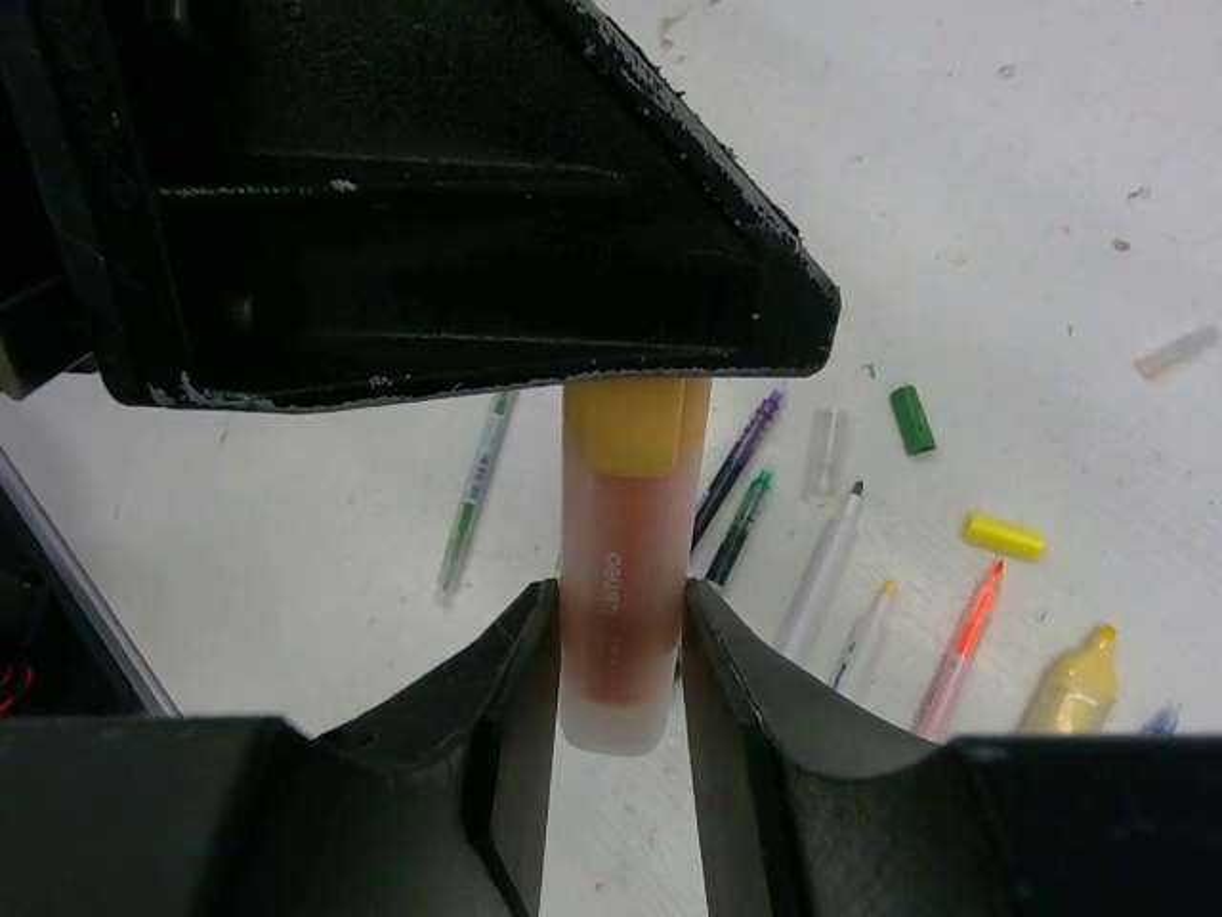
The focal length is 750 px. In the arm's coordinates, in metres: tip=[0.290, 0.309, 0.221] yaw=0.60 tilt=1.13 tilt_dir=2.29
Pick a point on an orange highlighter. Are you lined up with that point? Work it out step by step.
Orange highlighter: pixel (621, 516)
Spot straight below the gripper: (619, 560)
Offset right in the picture ~ 0.006 m
Offset up in the picture ~ 0.004 m
Picture right, in the arm's axes = (cos(yaw), sin(yaw)) = (cos(0.60), sin(0.60)) = (0.825, 0.565)
Picture up, in the arm's axes = (-sin(yaw), cos(yaw)) = (-0.565, 0.825)
Move = offset right * picture right + offset up * picture up = 0.006 * (0.825, 0.565) + 0.004 * (-0.565, 0.825) = (0.003, 0.007) m
New position = tip + move = (0.290, 0.309) + (0.003, 0.007) = (0.293, 0.316) m
Distance to move = sqrt(0.003**2 + 0.007**2) = 0.008 m
Lined up (within 0.02 m)? 0.008 < 0.02, so yes
